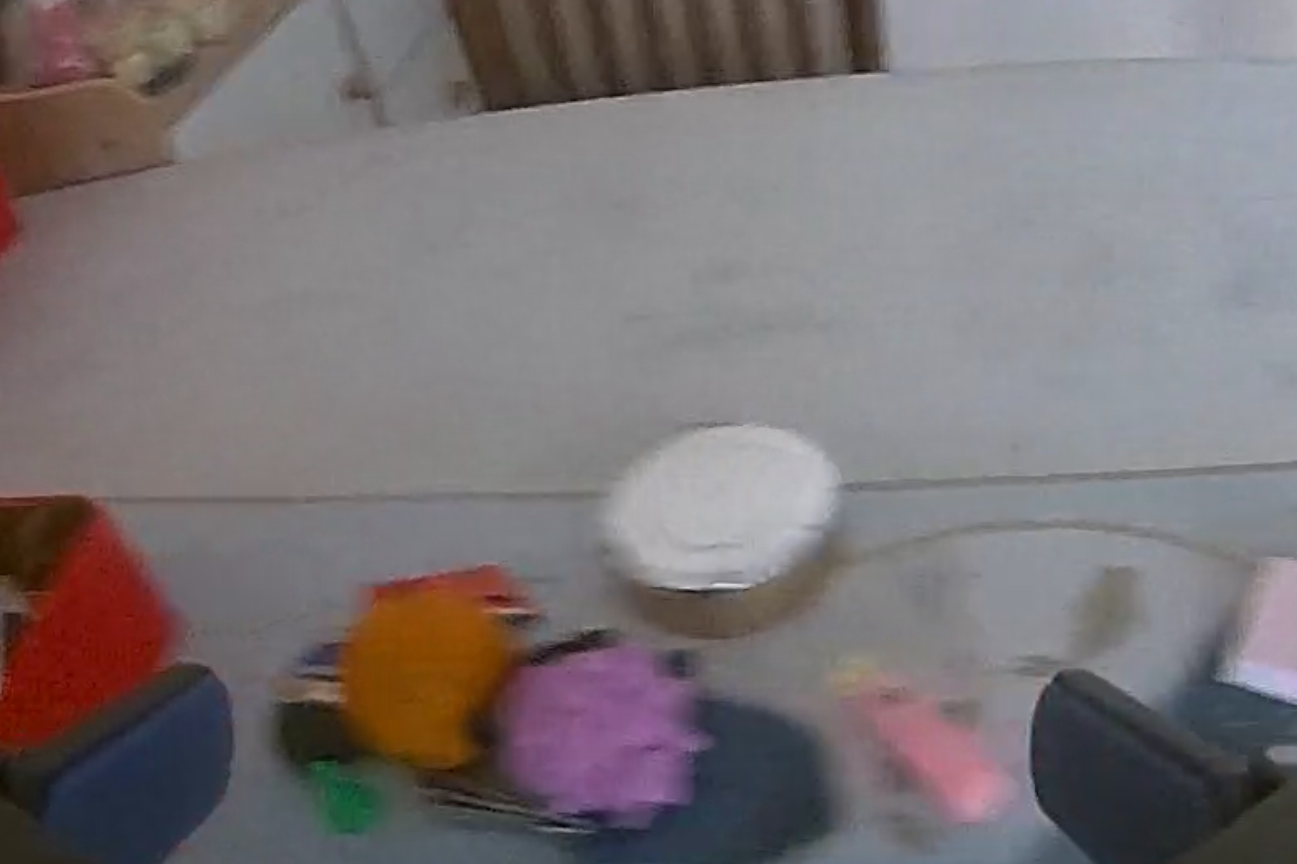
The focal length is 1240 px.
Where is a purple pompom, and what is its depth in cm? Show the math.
Location: (596, 730)
Opposite edges: (497, 702), (694, 760)
Size in the image = sqrt((694 - 497)^2 + (760 - 702)^2) = 205 px
Physical size: about 5.6 cm
Depth = focal length * physical size / size in the image = 1240 * 5.6 / 205 = 33.9 cm
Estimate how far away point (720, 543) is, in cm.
38.0
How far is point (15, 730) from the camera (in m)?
0.35
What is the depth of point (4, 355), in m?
0.65
